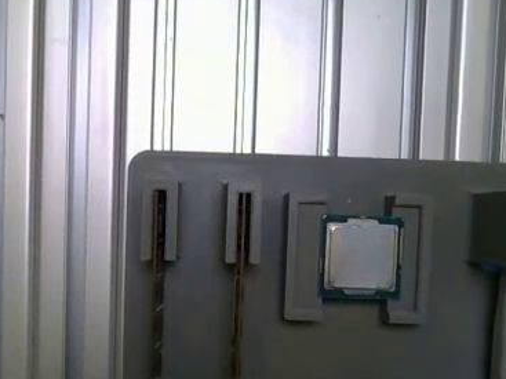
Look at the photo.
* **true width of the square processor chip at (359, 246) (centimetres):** 3.5
